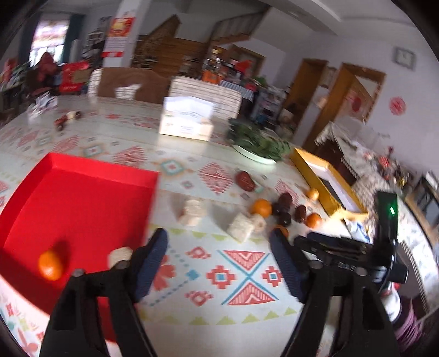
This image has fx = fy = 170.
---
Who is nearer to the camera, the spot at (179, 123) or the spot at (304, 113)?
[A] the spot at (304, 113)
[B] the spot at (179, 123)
[B]
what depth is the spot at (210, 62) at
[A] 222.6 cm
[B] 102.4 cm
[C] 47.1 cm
[A]
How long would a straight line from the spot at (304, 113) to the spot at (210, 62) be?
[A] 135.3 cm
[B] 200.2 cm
[B]
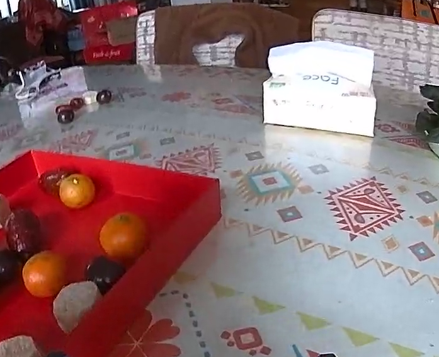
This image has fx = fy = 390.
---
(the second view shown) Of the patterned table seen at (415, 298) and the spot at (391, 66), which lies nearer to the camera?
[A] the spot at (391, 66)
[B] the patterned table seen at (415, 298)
[B]
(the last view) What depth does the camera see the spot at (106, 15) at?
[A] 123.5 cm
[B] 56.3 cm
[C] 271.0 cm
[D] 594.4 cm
[C]
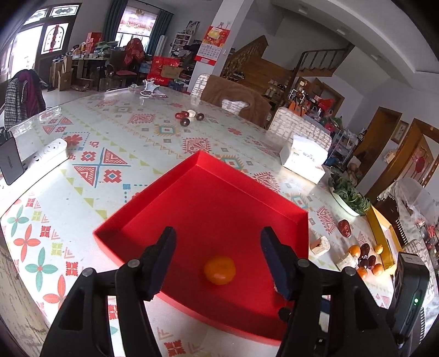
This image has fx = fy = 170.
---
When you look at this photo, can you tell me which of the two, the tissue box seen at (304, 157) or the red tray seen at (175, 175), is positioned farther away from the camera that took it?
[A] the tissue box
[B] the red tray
[A]
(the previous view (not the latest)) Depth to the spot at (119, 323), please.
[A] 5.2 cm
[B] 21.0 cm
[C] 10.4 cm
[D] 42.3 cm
[B]
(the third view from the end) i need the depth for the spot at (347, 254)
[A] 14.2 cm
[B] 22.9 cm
[A]
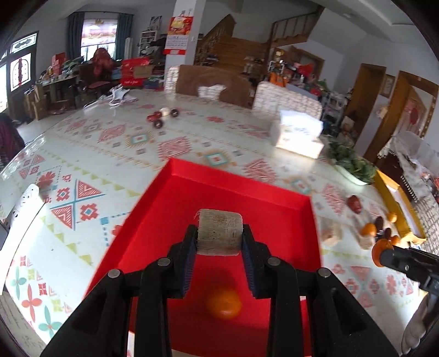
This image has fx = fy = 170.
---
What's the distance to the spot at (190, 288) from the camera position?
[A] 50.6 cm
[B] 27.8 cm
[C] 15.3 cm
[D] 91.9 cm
[C]
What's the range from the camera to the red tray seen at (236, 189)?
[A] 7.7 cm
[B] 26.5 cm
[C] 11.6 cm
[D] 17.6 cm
[B]
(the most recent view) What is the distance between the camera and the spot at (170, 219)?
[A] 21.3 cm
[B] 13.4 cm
[A]
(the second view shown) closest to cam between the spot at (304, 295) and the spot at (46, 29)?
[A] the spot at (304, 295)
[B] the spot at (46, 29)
[A]
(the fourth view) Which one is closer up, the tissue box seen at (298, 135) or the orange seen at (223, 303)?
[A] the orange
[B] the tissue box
[A]
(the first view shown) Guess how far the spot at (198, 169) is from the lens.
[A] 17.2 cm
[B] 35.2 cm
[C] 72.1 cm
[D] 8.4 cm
[B]
